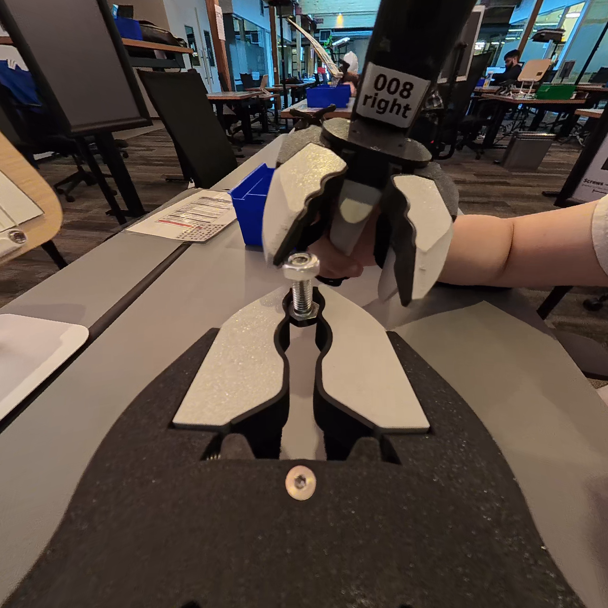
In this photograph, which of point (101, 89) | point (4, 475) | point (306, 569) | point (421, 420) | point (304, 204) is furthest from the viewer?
point (101, 89)

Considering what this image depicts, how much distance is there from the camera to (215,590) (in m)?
0.04

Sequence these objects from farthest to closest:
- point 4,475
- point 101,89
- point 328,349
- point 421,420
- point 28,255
point 28,255 → point 101,89 → point 4,475 → point 328,349 → point 421,420

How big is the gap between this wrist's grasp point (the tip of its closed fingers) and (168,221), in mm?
568

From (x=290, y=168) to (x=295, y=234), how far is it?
4.3 centimetres

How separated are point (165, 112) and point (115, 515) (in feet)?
4.15

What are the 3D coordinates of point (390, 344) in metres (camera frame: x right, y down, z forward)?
(0.030, 0.014, 0.090)

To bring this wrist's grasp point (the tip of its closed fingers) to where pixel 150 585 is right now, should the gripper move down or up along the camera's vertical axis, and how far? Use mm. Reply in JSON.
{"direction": "down", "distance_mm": 49}

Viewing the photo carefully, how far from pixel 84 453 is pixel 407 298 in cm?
29.6

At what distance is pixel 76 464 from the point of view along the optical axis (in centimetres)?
21.8

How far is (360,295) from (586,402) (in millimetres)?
265

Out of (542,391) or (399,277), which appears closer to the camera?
(399,277)

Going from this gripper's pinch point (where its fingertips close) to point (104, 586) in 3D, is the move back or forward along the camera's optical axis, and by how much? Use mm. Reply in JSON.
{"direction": "back", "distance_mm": 107}

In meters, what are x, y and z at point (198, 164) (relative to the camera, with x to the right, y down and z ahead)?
(-0.447, -0.591, 1.079)

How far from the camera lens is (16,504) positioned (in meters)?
0.20

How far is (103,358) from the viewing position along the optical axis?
30.0 cm

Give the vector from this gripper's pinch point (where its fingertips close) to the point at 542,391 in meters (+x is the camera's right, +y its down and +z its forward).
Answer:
(0.253, 0.101, 0.125)

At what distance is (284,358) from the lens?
0.273 ft

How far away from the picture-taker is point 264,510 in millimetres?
45

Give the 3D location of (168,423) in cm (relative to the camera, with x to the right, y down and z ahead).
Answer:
(-3.3, 3.0, 6.3)

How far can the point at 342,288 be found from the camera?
400mm

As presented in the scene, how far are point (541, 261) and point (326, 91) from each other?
73.88 inches

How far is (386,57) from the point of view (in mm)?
147

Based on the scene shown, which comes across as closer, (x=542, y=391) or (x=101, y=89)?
(x=542, y=391)

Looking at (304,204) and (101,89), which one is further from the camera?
(101,89)

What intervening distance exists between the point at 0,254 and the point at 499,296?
58.3cm

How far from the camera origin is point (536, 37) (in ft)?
11.48
